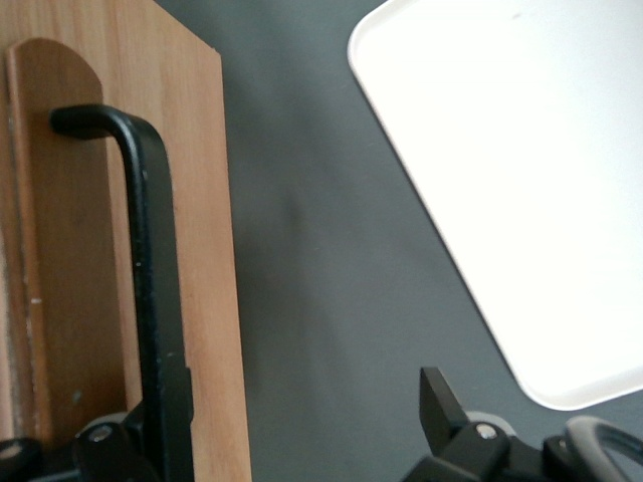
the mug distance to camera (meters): No mug in view.
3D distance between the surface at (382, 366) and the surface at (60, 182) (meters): 0.309
